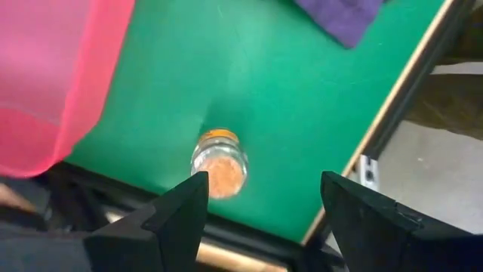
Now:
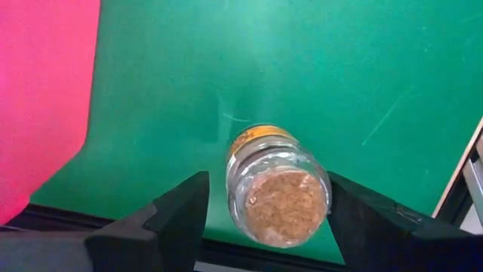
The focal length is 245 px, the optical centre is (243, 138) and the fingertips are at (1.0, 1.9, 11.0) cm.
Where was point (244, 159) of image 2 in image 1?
[203, 148]
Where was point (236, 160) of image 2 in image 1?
[199, 147]
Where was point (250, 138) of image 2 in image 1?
[210, 136]
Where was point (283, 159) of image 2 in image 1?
[224, 151]
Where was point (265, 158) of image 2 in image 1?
[214, 149]
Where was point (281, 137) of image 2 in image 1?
[228, 139]
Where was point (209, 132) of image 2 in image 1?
[185, 128]
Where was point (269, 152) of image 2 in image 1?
[217, 146]
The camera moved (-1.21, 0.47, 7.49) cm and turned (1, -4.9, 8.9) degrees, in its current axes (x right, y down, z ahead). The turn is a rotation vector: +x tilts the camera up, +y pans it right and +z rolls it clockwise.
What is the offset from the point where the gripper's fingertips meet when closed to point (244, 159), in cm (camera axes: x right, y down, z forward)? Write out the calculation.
Match in image 1: (203, 148)
Lens distortion: small
Corrected for the turn = (203, 148) rotated by (-1, 4.9, -8.9) degrees = (226, 157)
Disparity in x = 226 - 244 = -18 px
Pixels from centre = 226 - 243 = -17 px
Depth = (focal length × move right - pixels from centre × move ahead) / disparity = (245 × (-1.21) - (-17) × 7.49) / (-18) = (-296.45 - (-127.33)) / (-18) = -169.12 / (-18) = 9.4 cm
Right of the camera = (x - centre x) × depth / focal length = (244 - 243) × 9.4 / 245 = 0.0 cm
Down from the camera = (y - centre y) × depth / focal length = (159 - 138) × 9.4 / 245 = 0.8 cm
From the fingertips = (right, down, depth) - fingertips = (0.0, 0.8, 9.4) - (1.0, 1.9, 11.0) = (-1.0, -1.1, -1.6) cm
Between the fingers? maybe
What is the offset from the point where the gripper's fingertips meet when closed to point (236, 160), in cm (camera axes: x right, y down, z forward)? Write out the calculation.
Match in image 1: (199, 147)
Lens distortion: small
Corrected for the turn = (199, 147) rotated by (-1, 4.9, -8.9) degrees = (222, 156)
Disparity in x = 222 - 236 = -14 px
Pixels from centre = 222 - 243 = -21 px
Depth = (focal length × move right - pixels from centre × move ahead) / disparity = (245 × (-1.21) - (-21) × 7.49) / (-14) = (-296.45 - (-157.29)) / (-14) = -139.16 / (-14) = 9.9 cm
Right of the camera = (x - centre x) × depth / focal length = (236 - 243) × 9.9 / 245 = -0.3 cm
Down from the camera = (y - centre y) × depth / focal length = (160 - 138) × 9.9 / 245 = 0.9 cm
From the fingertips = (right, down, depth) - fingertips = (-0.3, 0.9, 9.9) - (1.0, 1.9, 11.0) = (-1.3, -1.0, -1.1) cm
Between the fingers? maybe
